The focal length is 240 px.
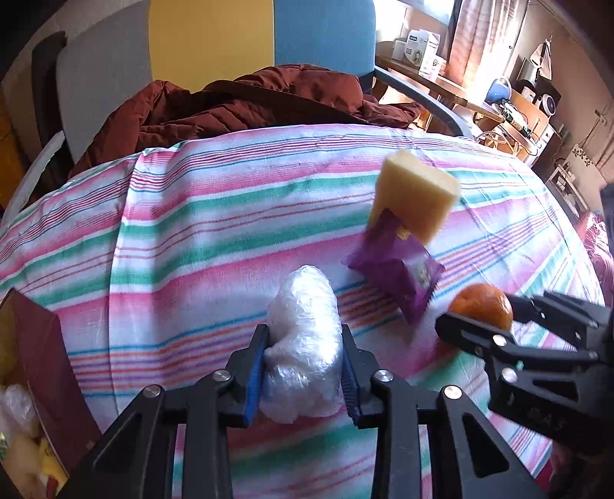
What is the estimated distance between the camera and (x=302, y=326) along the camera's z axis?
101mm

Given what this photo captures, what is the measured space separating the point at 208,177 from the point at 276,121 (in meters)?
0.197

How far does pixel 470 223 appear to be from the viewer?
207 mm

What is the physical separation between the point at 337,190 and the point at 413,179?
8.2cm

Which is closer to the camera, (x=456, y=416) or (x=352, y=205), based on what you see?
(x=456, y=416)

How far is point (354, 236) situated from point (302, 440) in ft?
0.468

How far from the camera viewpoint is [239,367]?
3.23 inches

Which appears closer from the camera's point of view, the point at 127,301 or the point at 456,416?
the point at 456,416

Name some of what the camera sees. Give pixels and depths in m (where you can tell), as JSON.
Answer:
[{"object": "dark red jacket", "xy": [246, 100], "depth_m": 0.295}, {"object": "striped tablecloth", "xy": [200, 238], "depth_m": 0.157}, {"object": "cluttered desk", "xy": [480, 96]}, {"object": "box", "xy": [35, 380]}]

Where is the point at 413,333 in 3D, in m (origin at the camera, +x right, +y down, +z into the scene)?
(0.074, 0.043, 0.140)

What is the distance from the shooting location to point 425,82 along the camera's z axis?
1.959ft

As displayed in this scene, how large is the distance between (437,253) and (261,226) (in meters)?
0.148

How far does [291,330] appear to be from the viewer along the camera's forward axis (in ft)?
0.333

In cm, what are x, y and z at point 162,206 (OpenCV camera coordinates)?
(-12.5, -5.5, 18.0)

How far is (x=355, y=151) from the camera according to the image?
0.775 feet

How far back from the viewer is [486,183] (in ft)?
0.858

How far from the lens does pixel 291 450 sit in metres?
0.098

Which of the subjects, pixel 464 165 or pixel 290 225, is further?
pixel 464 165
